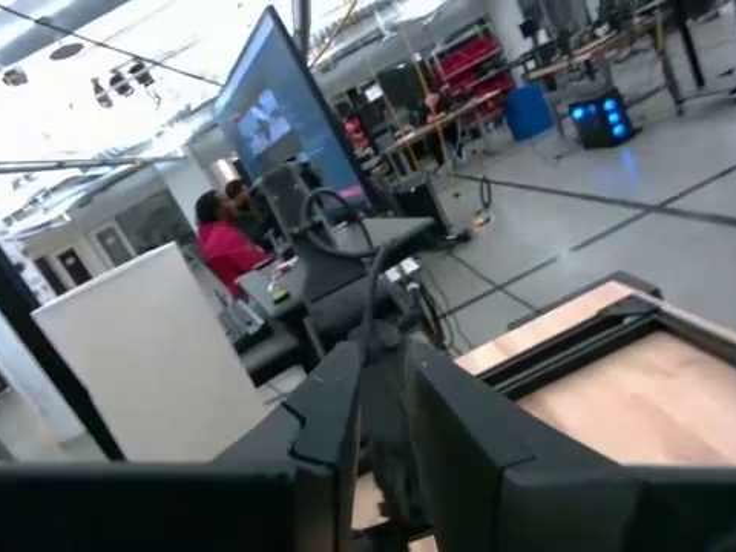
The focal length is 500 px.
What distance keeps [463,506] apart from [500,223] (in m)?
4.325

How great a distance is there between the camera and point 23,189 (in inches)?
161.73

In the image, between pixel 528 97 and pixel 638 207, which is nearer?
pixel 638 207

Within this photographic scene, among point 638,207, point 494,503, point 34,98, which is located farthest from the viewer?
point 34,98

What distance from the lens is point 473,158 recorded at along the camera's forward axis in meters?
6.384

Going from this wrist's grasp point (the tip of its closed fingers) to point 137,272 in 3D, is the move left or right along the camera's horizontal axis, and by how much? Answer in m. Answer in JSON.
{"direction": "left", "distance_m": 0.225}

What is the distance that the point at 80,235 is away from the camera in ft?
14.330

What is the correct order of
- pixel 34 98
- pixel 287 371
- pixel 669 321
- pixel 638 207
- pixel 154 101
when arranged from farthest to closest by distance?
pixel 154 101 → pixel 34 98 → pixel 638 207 → pixel 287 371 → pixel 669 321

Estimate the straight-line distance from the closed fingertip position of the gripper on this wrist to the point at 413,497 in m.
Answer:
0.277

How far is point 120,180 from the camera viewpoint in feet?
14.545

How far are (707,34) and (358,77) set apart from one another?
139.27 inches

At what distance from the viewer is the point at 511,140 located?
21.308 feet

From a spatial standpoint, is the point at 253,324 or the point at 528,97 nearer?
the point at 253,324

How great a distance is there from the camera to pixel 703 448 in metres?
0.509

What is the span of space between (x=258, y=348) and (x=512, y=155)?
5.354 m

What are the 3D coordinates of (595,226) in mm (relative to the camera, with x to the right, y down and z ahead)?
(1472, -323, 3321)

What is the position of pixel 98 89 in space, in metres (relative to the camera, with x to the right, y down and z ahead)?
(-2.395, -1.657, 4.254)

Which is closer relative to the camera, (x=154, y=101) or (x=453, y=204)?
(x=154, y=101)

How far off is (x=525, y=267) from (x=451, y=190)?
8.064ft

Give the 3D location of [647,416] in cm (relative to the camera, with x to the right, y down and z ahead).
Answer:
(31.3, 15.8, 57.5)

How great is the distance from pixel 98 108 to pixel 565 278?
4079 millimetres

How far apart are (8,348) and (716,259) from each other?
14.579ft

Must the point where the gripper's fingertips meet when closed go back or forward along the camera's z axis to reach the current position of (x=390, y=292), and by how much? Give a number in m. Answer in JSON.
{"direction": "forward", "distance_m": 0.289}

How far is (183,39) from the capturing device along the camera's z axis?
442.6cm

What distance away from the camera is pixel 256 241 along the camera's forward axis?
2.961 metres

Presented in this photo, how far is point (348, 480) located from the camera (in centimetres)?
8.0

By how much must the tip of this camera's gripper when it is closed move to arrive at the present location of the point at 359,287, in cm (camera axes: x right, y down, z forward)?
(-1.1, -0.9, 29.7)
